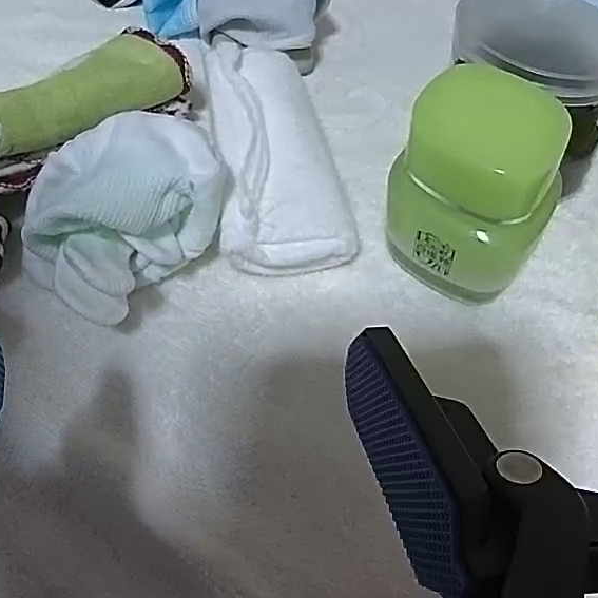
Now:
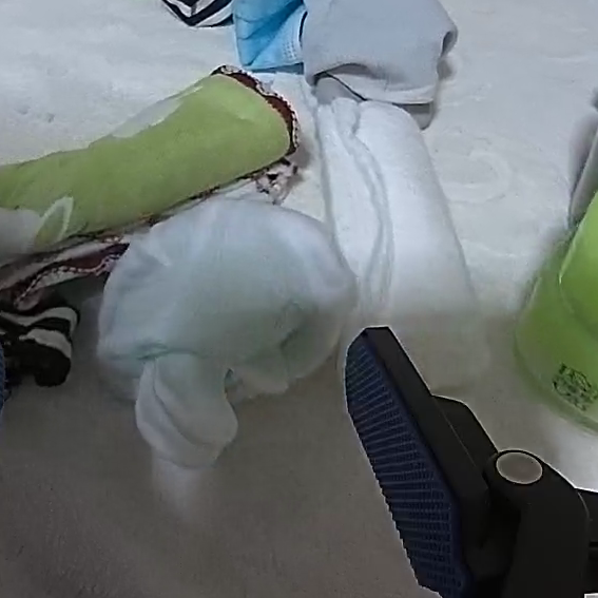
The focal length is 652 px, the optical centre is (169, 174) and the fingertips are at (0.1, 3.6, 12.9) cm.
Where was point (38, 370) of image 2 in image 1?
out of view
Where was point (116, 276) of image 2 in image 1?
[36, 184]
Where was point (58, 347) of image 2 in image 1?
out of view
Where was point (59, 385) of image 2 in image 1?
out of view
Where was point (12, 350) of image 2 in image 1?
out of view
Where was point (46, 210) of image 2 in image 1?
out of view
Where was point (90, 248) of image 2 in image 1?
[17, 168]
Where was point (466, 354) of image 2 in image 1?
[336, 238]
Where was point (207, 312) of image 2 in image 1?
[107, 196]
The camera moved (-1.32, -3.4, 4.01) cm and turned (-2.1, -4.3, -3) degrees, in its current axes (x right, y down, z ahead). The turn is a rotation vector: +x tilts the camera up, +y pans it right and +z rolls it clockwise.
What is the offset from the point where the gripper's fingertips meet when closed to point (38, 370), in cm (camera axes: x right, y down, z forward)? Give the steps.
Match in image 1: out of view, so can't triangulate
Depth by eye ≈ 17.4 cm
Right of the camera ≈ -3.7 cm
Down from the camera ≈ 5.5 cm
Offset = (right, down, depth) − fingertips = (-3.7, 5.5, 17.4) − (0.1, 3.6, 12.9) = (-3.8, 1.9, 4.5) cm
Between the fingers? no
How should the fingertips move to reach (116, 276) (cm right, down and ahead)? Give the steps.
Match in image 1: (36, 184)
Lens distortion: small
Without the rotation = (36, 184) rotated by (2.1, 4.3, 3) degrees = (87, 155)
Disparity in y = 155 − 276 = -121 px
Pixels from centre = 155 − 174 = -19 px
Depth = (focal length × move down − pixels from centre × move ahead) / disparity = (652 × (-3.4) − (-19) × 4.01) / (-121) = (-2216.8 − (-76.19)) / (-121) = -2140.61 / (-121) = 17.7 cm
Right of the camera = (x − centre x) × depth / focal length = (116 − 169) × 17.7 / 652 = -1.4 cm
Down from the camera = (y − centre y) × depth / focal length = (276 − 174) × 17.7 / 652 = 2.8 cm
Offset = (right, down, depth) − fingertips = (-1.4, 2.8, 17.7) − (0.1, 3.6, 12.9) = (-1.5, -0.8, 4.8) cm
Between the fingers? no
